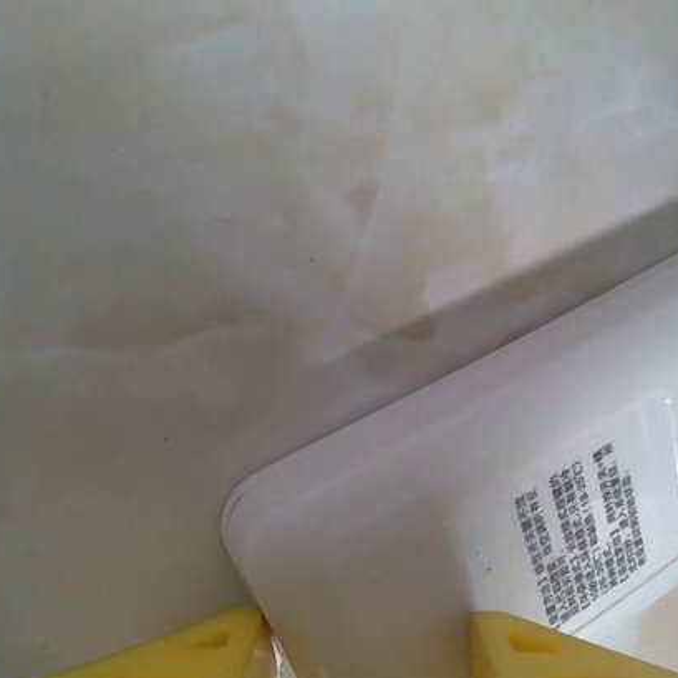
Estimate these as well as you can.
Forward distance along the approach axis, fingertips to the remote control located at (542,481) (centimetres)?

0.9 centimetres.

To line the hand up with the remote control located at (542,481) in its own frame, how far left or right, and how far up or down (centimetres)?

2.4 centimetres right, 2.2 centimetres up.

